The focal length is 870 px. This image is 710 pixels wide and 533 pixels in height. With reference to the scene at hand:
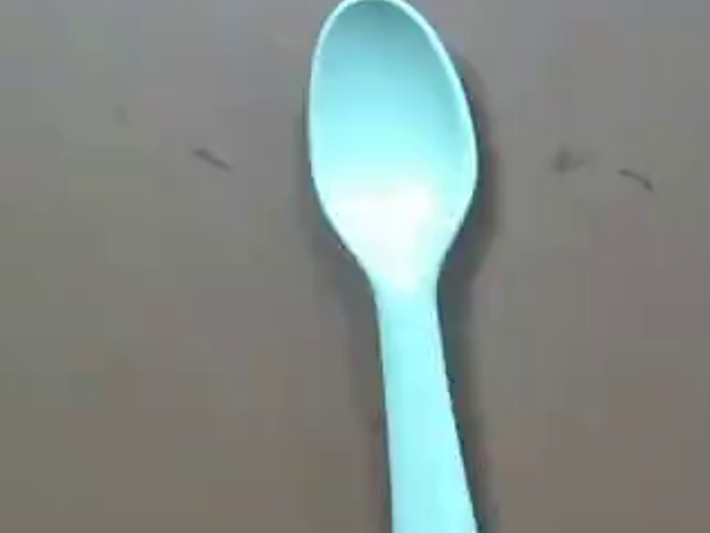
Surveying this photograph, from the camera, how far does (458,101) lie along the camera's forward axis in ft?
0.54

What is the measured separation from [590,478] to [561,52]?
86mm

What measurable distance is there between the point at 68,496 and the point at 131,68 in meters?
0.10

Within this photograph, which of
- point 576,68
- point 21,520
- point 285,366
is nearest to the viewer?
point 576,68

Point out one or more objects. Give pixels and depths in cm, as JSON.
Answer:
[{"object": "small spoon", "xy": [404, 328], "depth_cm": 17.0}]

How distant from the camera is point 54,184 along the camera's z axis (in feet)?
0.64

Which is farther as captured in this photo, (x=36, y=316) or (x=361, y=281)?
(x=36, y=316)

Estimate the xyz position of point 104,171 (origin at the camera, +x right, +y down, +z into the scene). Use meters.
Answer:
(-0.052, -0.020, 0.192)

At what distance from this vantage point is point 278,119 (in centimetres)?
18.1

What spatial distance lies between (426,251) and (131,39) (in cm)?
7.6

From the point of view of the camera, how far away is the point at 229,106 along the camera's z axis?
183 millimetres

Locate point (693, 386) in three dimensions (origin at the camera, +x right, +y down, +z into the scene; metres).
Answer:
(0.067, 0.024, 0.165)

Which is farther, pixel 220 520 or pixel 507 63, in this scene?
pixel 220 520

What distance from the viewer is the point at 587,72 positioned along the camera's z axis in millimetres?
164

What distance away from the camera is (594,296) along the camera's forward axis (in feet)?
0.55

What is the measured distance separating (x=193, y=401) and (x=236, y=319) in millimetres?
22

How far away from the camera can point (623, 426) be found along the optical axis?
0.556 feet

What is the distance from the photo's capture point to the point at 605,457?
0.562 ft
